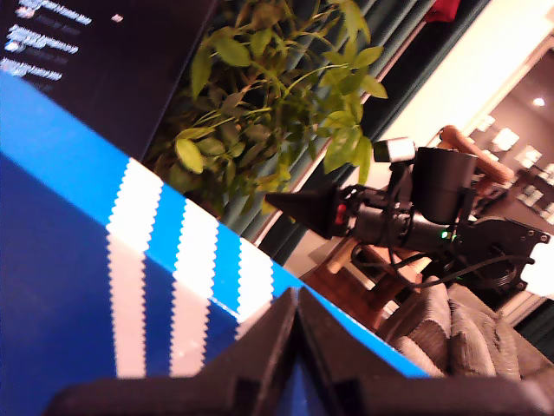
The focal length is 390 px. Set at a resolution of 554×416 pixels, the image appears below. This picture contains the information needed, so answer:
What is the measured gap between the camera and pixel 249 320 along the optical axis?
11.1 centimetres

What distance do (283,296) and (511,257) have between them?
1.102 feet

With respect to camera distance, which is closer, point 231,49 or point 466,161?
point 466,161

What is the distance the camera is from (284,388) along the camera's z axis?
10.3 cm

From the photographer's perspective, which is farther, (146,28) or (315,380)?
(146,28)

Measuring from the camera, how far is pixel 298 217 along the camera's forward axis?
431 millimetres

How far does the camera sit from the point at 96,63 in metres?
0.392

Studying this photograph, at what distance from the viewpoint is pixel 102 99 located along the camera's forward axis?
42.0 cm

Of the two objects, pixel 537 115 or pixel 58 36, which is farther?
pixel 537 115

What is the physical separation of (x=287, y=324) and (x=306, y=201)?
0.328 m

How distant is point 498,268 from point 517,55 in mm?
2286

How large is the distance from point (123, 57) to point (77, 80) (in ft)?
0.167

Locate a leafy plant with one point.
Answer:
(277,78)

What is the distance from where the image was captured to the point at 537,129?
8.178 ft

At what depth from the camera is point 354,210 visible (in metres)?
0.409

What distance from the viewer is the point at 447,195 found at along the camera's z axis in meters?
0.404

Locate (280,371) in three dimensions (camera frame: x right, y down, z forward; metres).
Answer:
(0.001, 0.040, 0.094)

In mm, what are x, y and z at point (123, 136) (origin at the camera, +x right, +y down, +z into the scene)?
(-181, -84, 471)
